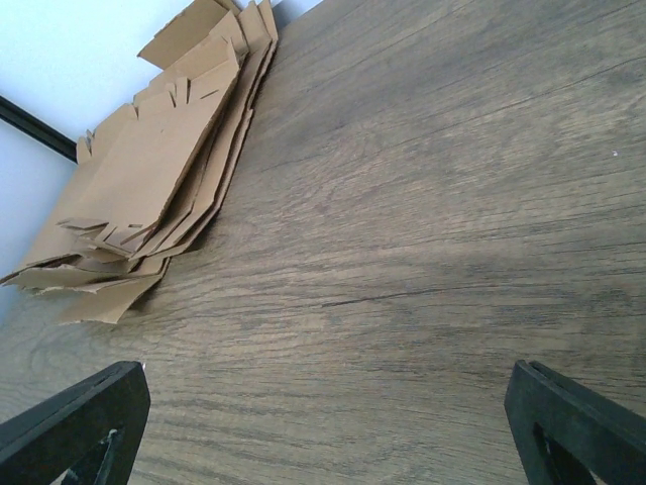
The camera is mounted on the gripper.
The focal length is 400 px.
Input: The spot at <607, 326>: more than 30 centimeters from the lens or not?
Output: No
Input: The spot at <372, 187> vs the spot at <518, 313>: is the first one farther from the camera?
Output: Yes
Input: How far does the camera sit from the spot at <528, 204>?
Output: About 19.1 centimeters
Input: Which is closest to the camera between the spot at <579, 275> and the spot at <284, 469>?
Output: The spot at <579, 275>
